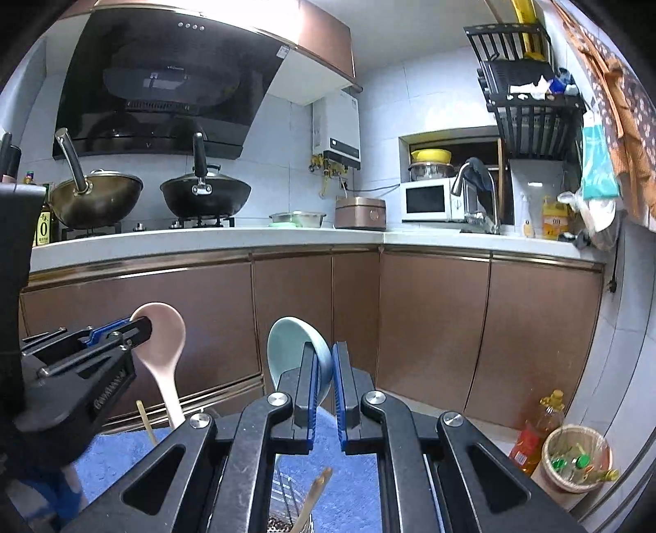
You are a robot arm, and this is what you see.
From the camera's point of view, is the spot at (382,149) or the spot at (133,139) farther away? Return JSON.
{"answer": "spot at (382,149)"}
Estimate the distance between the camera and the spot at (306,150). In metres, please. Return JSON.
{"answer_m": 1.4}
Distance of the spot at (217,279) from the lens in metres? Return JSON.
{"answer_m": 0.5}
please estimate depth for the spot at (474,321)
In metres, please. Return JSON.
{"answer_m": 0.8}
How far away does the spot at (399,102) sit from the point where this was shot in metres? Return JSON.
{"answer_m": 1.3}
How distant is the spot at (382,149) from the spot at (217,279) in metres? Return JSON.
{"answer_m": 1.4}
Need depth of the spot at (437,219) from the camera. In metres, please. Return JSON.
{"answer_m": 1.3}
